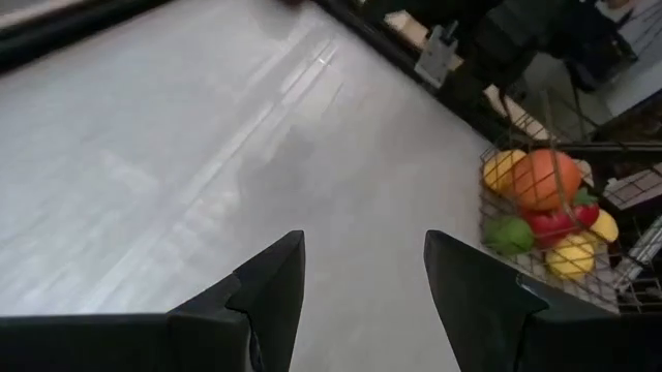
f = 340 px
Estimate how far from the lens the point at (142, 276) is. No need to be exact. Roughly 0.23m from the viewpoint.
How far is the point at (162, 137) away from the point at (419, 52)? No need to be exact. Around 0.43m, point to point.
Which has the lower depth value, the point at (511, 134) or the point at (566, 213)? The point at (566, 213) is nearer.
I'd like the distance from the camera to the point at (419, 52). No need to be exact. Approximately 0.55m.
